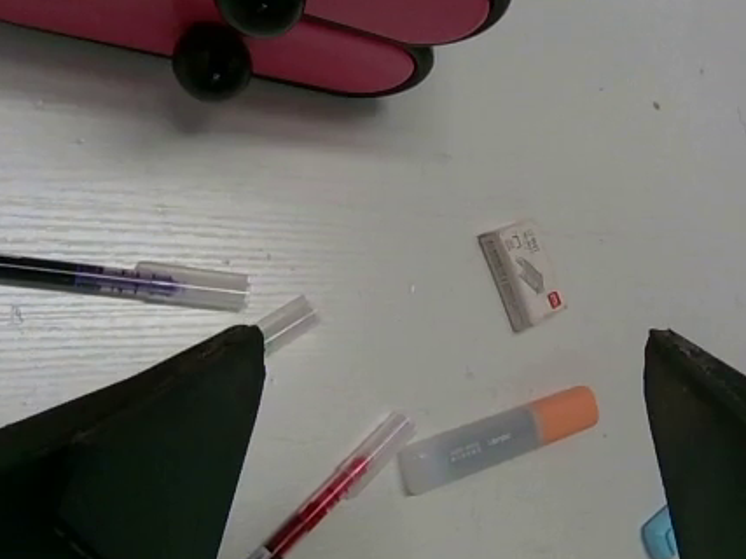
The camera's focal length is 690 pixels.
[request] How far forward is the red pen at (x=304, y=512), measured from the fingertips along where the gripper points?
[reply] About 0.8 inches.
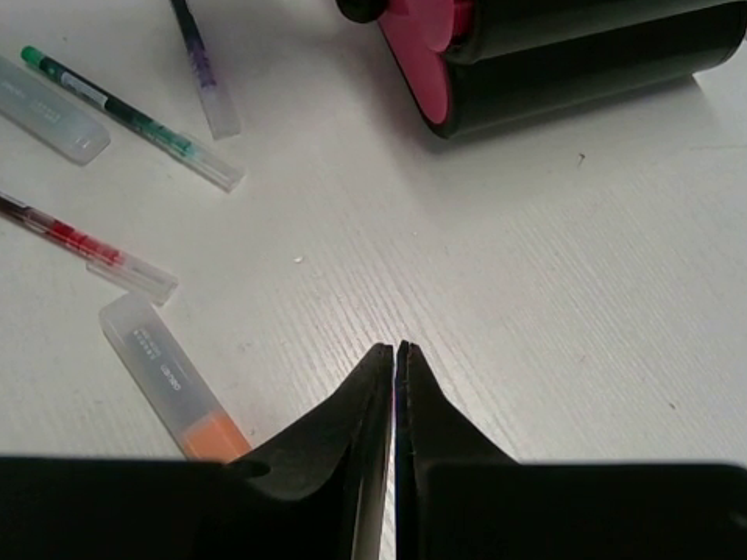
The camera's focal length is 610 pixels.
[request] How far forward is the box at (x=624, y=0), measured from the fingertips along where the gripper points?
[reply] About 7.8 inches.
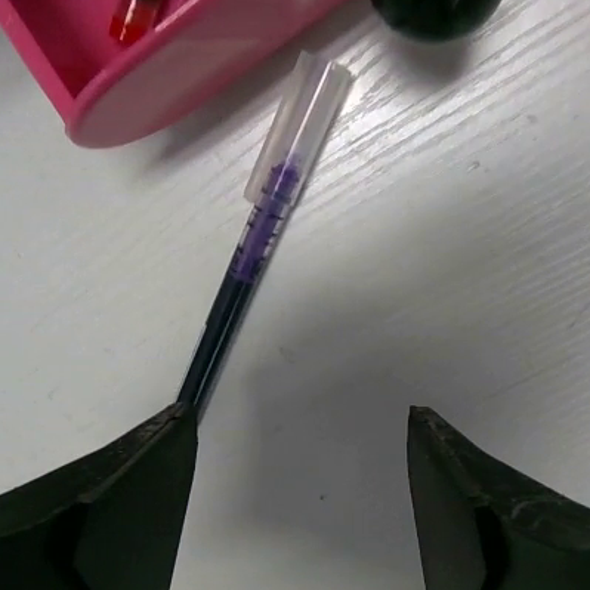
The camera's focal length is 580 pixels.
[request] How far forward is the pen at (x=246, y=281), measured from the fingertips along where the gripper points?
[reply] About 1.9 inches.
